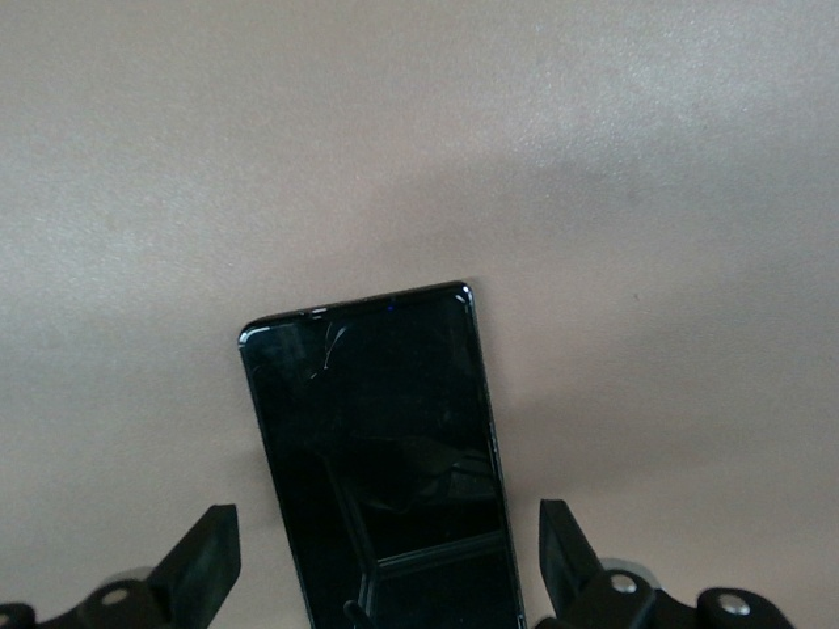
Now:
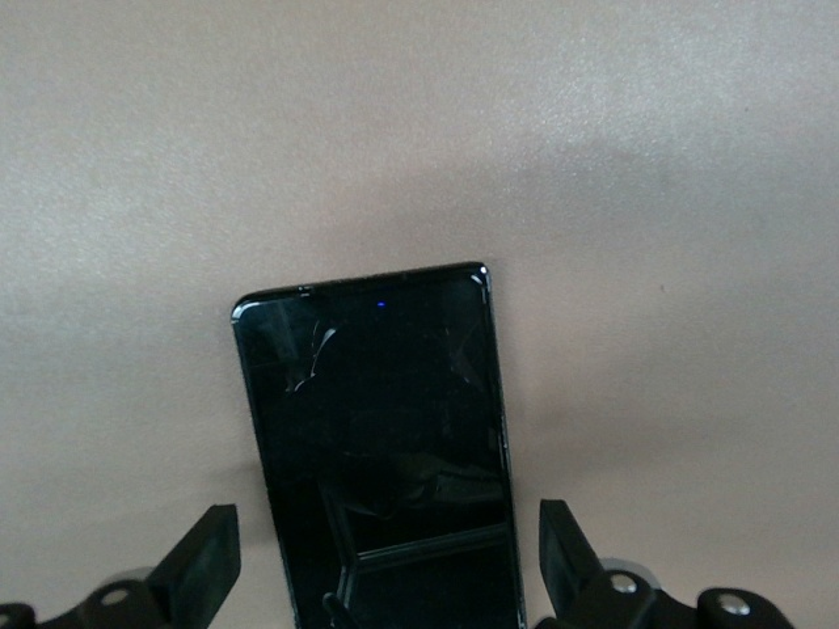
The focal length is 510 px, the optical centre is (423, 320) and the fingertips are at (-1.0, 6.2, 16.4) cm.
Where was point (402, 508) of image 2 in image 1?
[416, 504]
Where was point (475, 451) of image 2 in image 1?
[471, 453]
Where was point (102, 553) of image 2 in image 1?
[112, 553]
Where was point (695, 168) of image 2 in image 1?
[660, 184]
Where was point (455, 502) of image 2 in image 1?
[466, 499]
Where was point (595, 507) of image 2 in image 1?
[591, 507]
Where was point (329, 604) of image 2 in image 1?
[351, 612]
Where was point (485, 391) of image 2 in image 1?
[473, 400]
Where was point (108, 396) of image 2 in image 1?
[130, 418]
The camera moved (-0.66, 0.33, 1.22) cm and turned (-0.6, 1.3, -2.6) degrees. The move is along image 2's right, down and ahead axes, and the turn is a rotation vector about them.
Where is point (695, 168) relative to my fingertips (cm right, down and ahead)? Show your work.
In image 1: (660, 184)
Lens distortion: small
Corrected for the turn = (660, 184) rotated by (0.6, -1.3, 2.6) degrees = (653, 190)
Parallax in x = 653 − 695 = -42 px
Pixels from centre = 653 − 423 = 230 px
Depth = (focal length × move right − pixels from centre × move ahead) / parallax = (510 × (-0.66) − 230 × 1.22) / (-42) = (-336.6 − 280.6) / (-42) = -617.2 / (-42) = 14.7 cm
Right of the camera = (x − centre x) × depth / focal length = (695 − 423) × 14.7 / 510 = 7.8 cm
Down from the camera = (y − centre y) × depth / focal length = (168 − 320) × 14.7 / 510 = -4.4 cm
Offset = (right, down, depth) − fingertips = (7.8, -4.4, 14.7) − (-1.0, 6.2, 16.4) = (8.8, -10.6, -1.7) cm
Would the fingertips close on that exact spot? no
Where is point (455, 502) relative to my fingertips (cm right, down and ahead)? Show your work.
In image 1: (466, 499)
Lens distortion: small
Corrected for the turn = (466, 499) rotated by (0.6, -1.3, 2.6) degrees = (446, 494)
Parallax in x = 446 − 455 = -9 px, too small to triangulate
Estimated depth ≈ 15.1 cm
Right of the camera = (x − centre x) × depth / focal length = (455 − 423) × 15.1 / 510 = 0.9 cm
Down from the camera = (y − centre y) × depth / focal length = (502 − 320) × 15.1 / 510 = 5.4 cm
Offset = (right, down, depth) − fingertips = (0.9, 5.4, 15.1) − (-1.0, 6.2, 16.4) = (1.9, -0.8, -1.3) cm
Would the fingertips close on that exact spot? maybe
